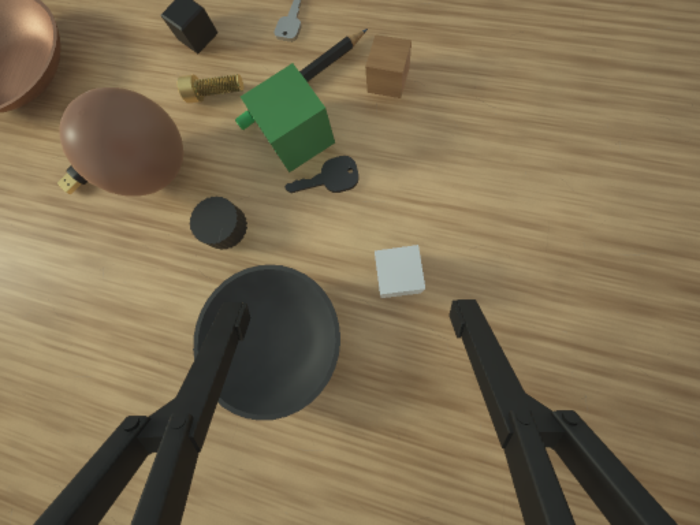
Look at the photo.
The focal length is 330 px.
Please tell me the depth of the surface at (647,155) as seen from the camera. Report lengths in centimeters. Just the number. 21.9
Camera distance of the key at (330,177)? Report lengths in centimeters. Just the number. 23.7
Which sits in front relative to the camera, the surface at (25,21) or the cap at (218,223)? cap at (218,223)
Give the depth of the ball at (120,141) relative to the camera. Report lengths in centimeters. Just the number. 19.5
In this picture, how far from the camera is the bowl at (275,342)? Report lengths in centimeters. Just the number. 21.8
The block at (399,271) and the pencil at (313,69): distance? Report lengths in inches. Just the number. 6.6
